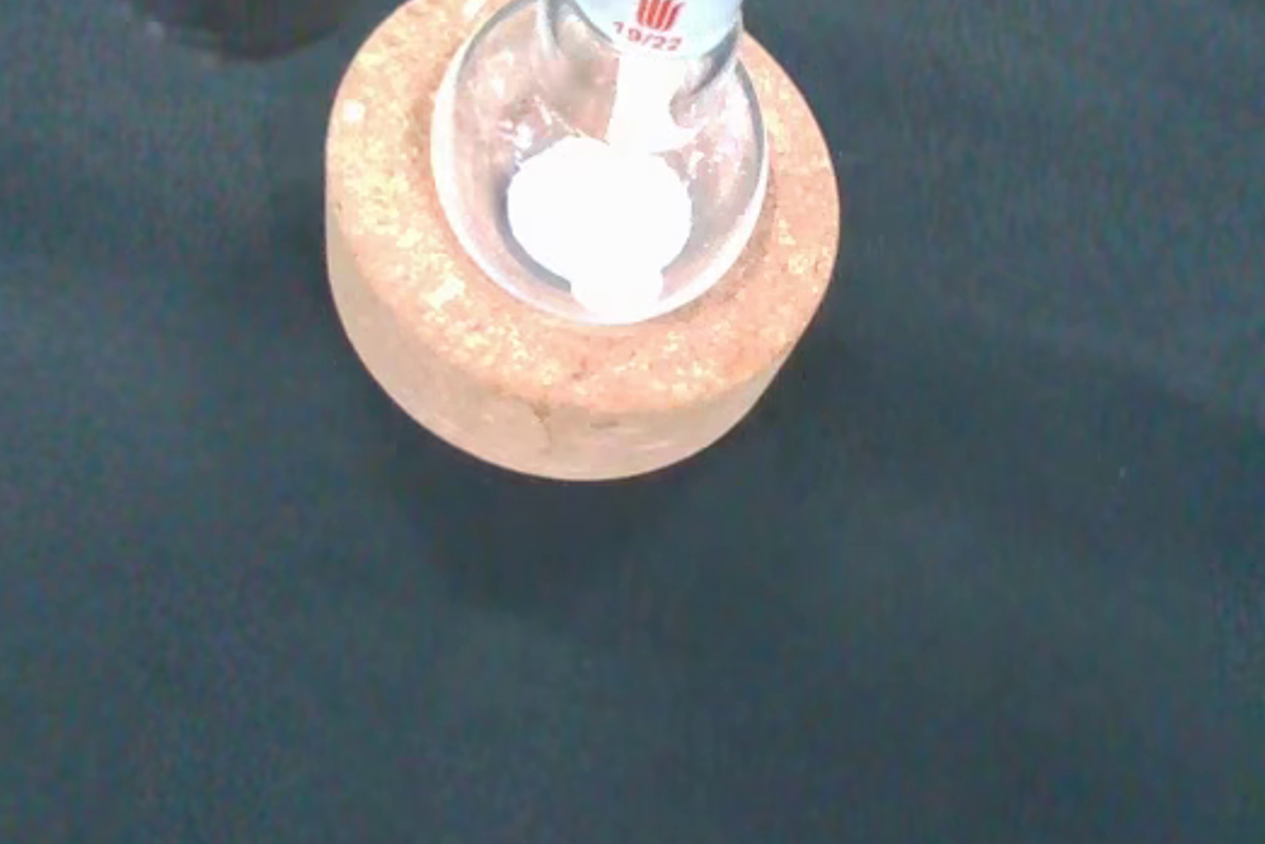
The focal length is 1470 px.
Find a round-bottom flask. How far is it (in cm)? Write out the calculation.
Pixel: (596, 151)
Edges: (441, 91), (761, 204)
Apparent size = √((761 − 441)² + (204 − 91)²) = 339 px
Actual size ≈ 5.0 cm
Distance from the camera = focal length × actual size ÷ apparent size = 1470 × 5.0 ÷ 339 = 21.7 cm
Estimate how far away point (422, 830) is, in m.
0.215
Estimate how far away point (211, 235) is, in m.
0.237
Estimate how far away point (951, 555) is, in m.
0.255
